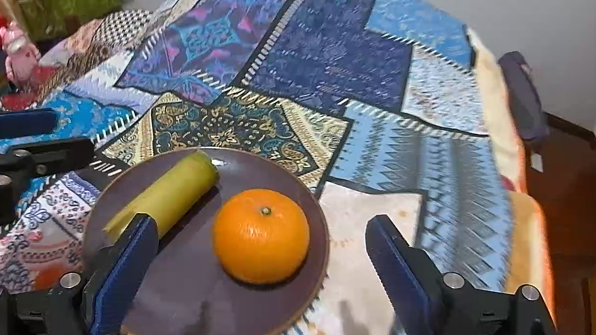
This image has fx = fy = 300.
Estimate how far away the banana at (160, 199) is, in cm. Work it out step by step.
Actual size: about 3.7 cm
Edge pixels: (148, 185), (178, 221)
Apparent size = sqrt((178 - 148)^2 + (221 - 185)^2) = 47 px
Depth = focal length * actual size / apparent size = 300 * 3.7 / 47 = 23.6 cm
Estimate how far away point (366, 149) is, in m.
0.307
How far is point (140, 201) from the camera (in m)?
0.213
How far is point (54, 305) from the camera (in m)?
0.058
